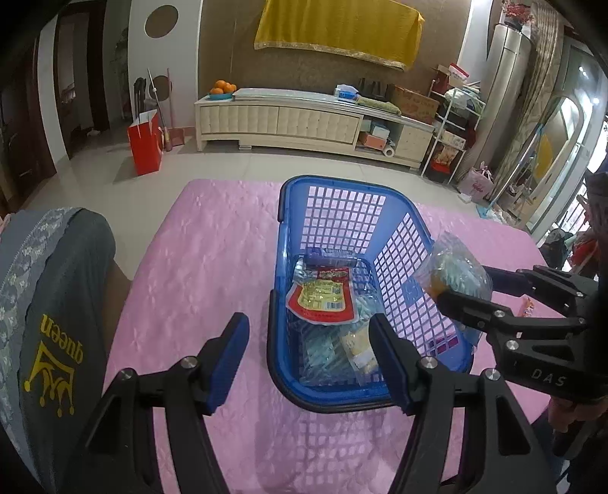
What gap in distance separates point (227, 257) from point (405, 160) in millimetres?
1665

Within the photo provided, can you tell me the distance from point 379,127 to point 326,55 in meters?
0.685

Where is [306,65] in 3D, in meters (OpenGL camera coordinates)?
(-0.013, 1.369, -1.285)

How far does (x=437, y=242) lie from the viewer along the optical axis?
147 mm

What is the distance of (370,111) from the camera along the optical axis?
4.180 feet

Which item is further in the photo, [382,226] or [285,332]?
[382,226]

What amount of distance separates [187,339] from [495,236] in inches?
29.59

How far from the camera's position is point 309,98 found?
1.242 metres

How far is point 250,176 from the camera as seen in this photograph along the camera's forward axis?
4.128 feet

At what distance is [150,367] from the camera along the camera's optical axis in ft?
0.688

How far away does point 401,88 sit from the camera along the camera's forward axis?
1.239 meters

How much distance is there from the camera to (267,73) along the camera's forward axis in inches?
52.00

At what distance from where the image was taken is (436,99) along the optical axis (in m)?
1.297

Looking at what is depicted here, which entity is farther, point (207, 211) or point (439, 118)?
point (439, 118)

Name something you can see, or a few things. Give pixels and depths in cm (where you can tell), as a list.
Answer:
- grey-covered chair [49, 304]
- blue plastic basket [334, 198]: 30.6 cm

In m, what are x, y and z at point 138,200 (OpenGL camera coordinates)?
(-0.940, 0.299, -1.021)

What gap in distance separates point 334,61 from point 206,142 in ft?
3.666

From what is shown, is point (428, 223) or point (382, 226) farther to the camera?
point (428, 223)
